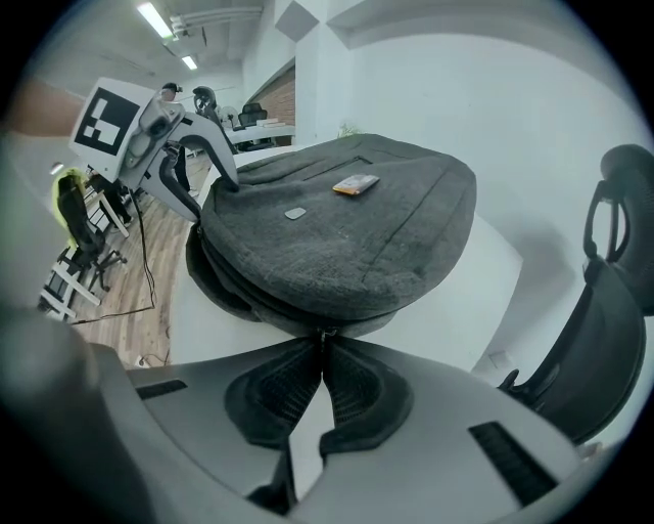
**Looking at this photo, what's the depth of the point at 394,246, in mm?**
132 mm

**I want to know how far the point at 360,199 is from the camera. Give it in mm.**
193 mm

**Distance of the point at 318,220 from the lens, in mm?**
164 mm

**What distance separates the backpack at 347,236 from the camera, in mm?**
149 mm

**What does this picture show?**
A dark gray backpack lies on a white table in an office, with one gripper in the foreground, another gripper device carrying a black-and-white marker at the left, and a black chair on the right.

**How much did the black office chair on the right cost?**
Can't tell from the photo.

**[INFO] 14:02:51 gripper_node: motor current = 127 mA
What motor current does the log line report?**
The log line reports a motor current of 127 mA.

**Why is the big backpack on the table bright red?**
The backpack on the table is dark gray, not bright red.

